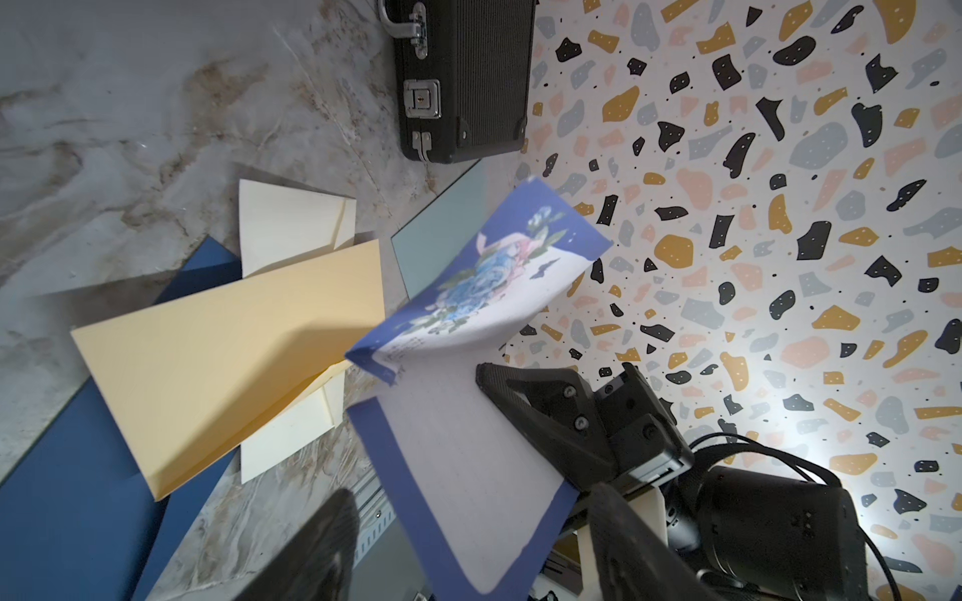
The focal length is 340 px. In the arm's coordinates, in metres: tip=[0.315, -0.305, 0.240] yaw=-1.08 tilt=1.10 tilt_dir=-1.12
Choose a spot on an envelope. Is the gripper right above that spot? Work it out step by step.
Envelope: pixel (202, 364)
Going straight down, the gripper lands at: (126, 325)
Offset right in the picture ≈ 0.023 m
Offset up in the picture ≈ -0.040 m
Picture right, in the arm's axes = (cos(yaw), sin(yaw)) = (cos(-1.08), sin(-1.08)) = (0.471, -0.882)
Picture up, in the arm's axes = (-sin(yaw), cos(yaw)) = (0.882, 0.471)
Move = offset right × picture right + offset up × picture up = 0.023 × (0.471, -0.882) + (-0.040) × (0.882, 0.471) = (-0.024, -0.039) m
Target = tip + move = (0.315, -0.305) + (-0.024, -0.039) = (0.291, -0.344) m
Length of the move = √((-0.024)² + (-0.039)²) = 0.046 m
Lined up (within 0.02 m)? 0.046 ≥ 0.02, so no
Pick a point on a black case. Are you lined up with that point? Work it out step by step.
Black case: pixel (472, 69)
Going straight down, the gripper lands at: (126, 325)
Offset right in the picture ≈ 0.286 m
Offset up in the picture ≈ 0.126 m
Picture right, in the arm's axes = (cos(yaw), sin(yaw)) = (cos(-1.08), sin(-1.08)) = (0.471, -0.882)
Picture up, in the arm's axes = (-sin(yaw), cos(yaw)) = (0.882, 0.471)
Move = offset right × picture right + offset up × picture up = 0.286 × (0.471, -0.882) + 0.126 × (0.882, 0.471) = (0.246, -0.193) m
Target = tip + move = (0.315, -0.305) + (0.246, -0.193) = (0.561, -0.498) m
Length of the move = √(0.246² + (-0.193)²) = 0.313 m
Lined up (within 0.02 m)? 0.313 ≥ 0.02, so no
